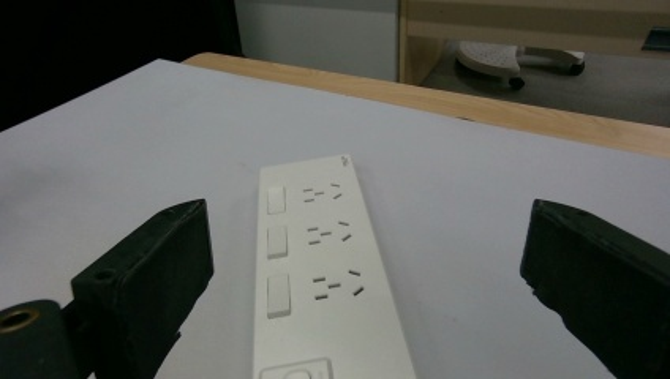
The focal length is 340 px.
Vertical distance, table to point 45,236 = 0.0 centimeters
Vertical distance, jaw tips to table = 13.3 centimeters
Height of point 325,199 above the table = 2.4 centimeters
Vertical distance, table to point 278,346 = 2.4 centimeters
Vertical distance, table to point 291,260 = 2.4 centimeters
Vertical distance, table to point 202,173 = 0.0 centimeters
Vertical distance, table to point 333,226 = 2.5 centimeters
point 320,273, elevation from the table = 2.4 centimeters
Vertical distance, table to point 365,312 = 2.4 centimeters
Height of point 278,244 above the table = 2.5 centimeters
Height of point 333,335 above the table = 2.4 centimeters
